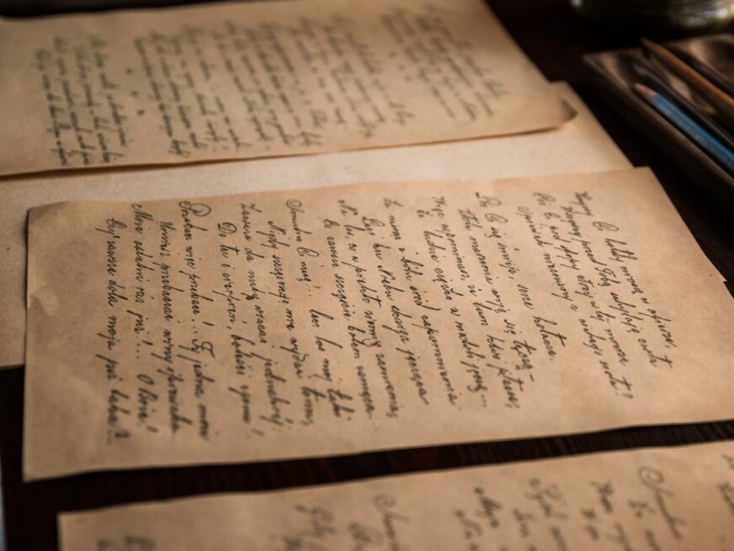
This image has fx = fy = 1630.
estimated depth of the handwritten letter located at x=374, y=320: 65.8 cm
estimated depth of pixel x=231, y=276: 68.1 cm
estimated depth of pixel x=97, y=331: 64.8 cm
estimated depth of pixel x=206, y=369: 63.1 cm
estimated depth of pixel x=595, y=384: 62.8 cm
